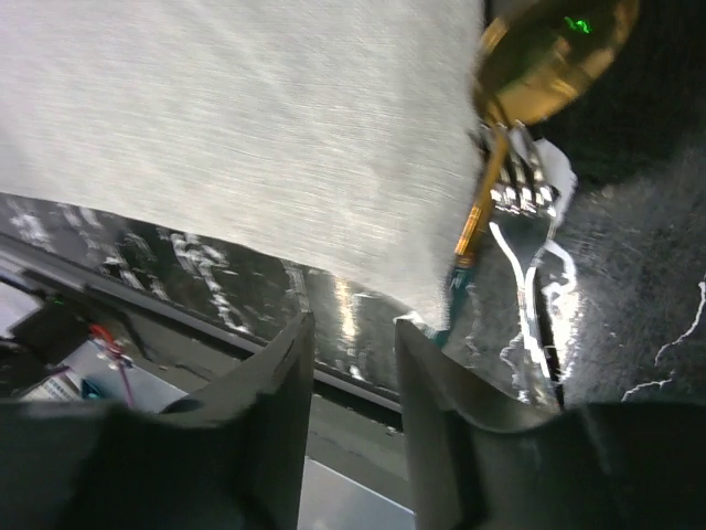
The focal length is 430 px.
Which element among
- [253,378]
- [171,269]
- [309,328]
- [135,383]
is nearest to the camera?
[253,378]

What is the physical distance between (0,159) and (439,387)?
0.441 metres

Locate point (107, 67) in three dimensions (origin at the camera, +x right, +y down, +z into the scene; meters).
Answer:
(-0.131, -0.105, 0.223)

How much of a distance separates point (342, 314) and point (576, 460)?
0.729 ft

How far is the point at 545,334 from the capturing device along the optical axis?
0.188 m

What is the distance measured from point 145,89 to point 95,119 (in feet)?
0.205

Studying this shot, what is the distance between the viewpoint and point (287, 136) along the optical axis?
192 mm

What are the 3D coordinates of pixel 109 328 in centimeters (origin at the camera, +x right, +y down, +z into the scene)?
(-27.6, 6.5, 47.8)

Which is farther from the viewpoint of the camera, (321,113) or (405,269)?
(405,269)

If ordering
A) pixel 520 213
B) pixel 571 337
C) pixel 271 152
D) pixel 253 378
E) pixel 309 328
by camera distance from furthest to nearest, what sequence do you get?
1. pixel 271 152
2. pixel 571 337
3. pixel 520 213
4. pixel 309 328
5. pixel 253 378

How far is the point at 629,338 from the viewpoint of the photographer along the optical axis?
16.9 cm

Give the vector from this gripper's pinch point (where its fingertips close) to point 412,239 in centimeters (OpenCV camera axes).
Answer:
(2.6, -3.3, 4.4)

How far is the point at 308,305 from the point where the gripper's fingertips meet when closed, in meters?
0.121

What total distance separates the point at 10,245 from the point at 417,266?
53.5cm

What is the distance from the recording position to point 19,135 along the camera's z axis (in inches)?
12.63

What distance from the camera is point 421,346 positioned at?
11.1cm

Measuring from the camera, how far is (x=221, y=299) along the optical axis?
12.63 inches

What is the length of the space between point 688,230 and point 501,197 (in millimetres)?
59

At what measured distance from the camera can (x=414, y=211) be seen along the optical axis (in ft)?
0.600

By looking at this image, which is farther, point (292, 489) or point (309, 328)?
point (309, 328)

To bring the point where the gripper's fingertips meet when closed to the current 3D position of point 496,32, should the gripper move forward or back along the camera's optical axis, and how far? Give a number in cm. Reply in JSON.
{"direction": "back", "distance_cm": 4.7}

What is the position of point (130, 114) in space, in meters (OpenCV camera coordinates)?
(-0.126, -0.086, 0.238)

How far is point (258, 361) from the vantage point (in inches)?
3.95

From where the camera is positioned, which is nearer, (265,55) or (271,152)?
(265,55)

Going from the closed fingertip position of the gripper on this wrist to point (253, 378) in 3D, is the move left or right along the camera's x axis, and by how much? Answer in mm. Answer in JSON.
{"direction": "left", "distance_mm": 20}

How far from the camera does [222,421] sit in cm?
6.2
